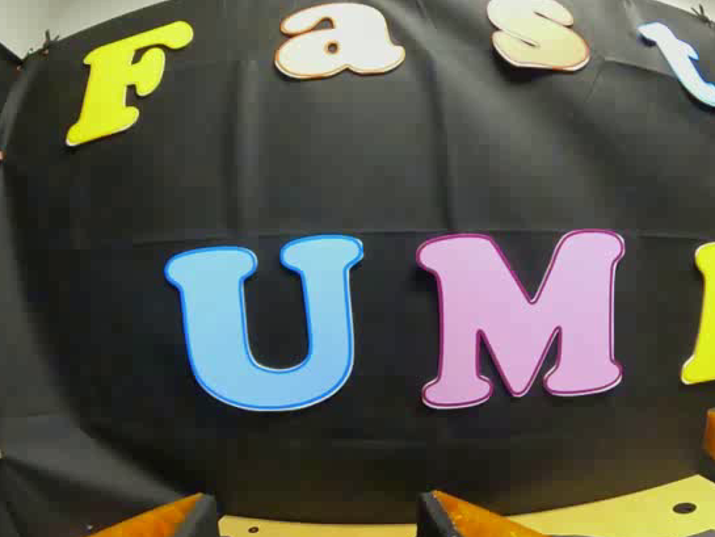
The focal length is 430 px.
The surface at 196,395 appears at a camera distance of 682 millimetres.
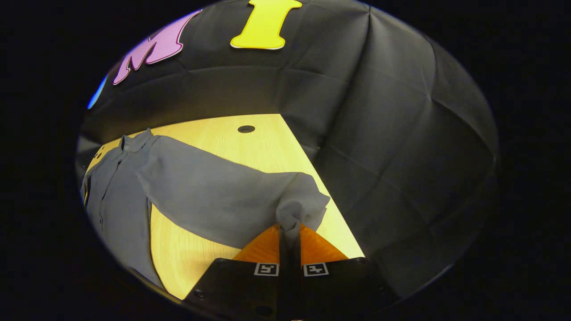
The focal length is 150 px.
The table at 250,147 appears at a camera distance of 343 millimetres.
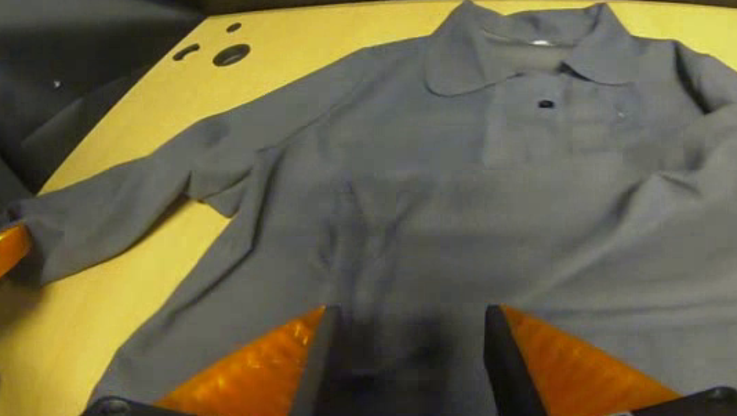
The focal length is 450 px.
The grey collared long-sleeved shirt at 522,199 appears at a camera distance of 300 millimetres.
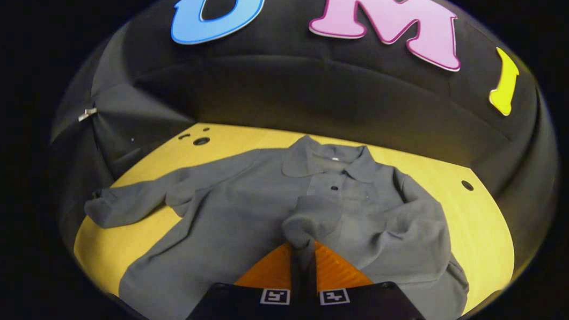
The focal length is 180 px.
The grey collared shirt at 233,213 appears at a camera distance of 265 millimetres.
